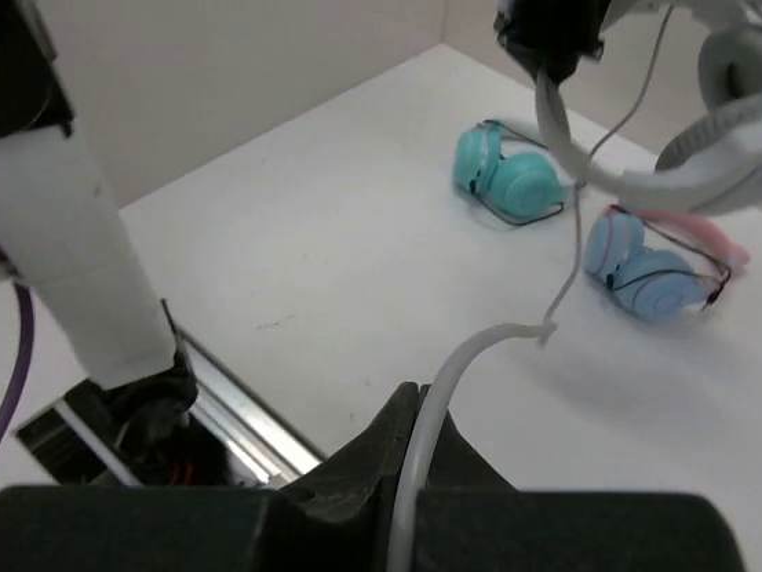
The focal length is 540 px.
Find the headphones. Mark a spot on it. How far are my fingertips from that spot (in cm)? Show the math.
Where the fingertips would meet: at (417, 396), depth ≈ 14.9 cm
Headphones: at (652, 283), depth ≈ 60.0 cm
Forward = object depth - fingertip depth = 60.0 - 14.9 = 45.1 cm
Right of the fingertips ≈ 24.3 cm
Down from the fingertips ≈ -6.8 cm
Straight-line distance = sqrt(forward^2 + right^2 + down^2) = sqrt(45.1^2 + 24.3^2 + (-6.8)^2) = 51.7 cm
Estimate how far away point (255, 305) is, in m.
0.60
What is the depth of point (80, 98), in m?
0.55
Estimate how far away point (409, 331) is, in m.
0.60
